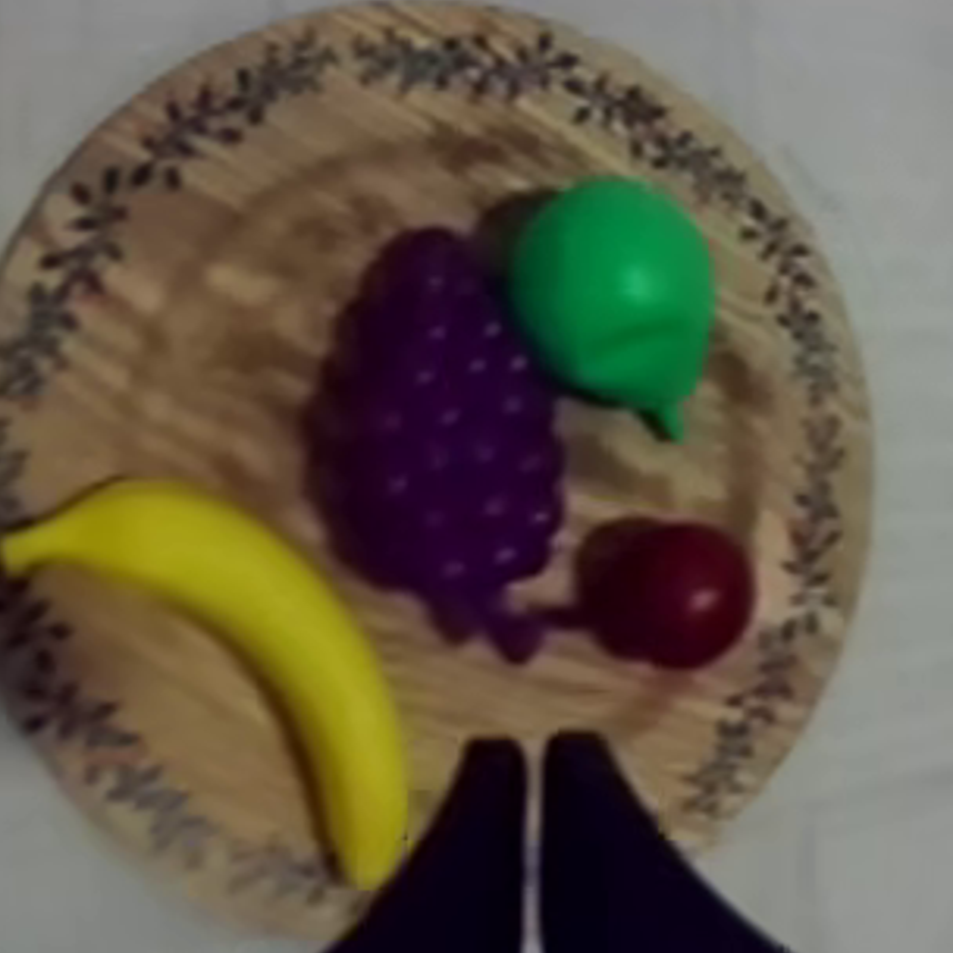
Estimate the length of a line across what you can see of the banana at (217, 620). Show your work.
Real span ≈ 13.2 cm
Edges: (84, 500), (405, 790)
Span in the image = √((405 - 84)² + (790 - 500)²) = 433 px
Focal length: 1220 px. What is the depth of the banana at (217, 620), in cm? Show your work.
Depth = focal length · real span / span in the image = 1220 · 13.2 / 433 = 37.2 cm
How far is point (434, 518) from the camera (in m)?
0.360
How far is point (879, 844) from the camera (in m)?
0.472
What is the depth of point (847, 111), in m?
0.475
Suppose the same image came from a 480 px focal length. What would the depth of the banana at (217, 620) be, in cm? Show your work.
Depth = focal length · real span / span in the image = 480 · 13.2 / 433 = 14.6 cm
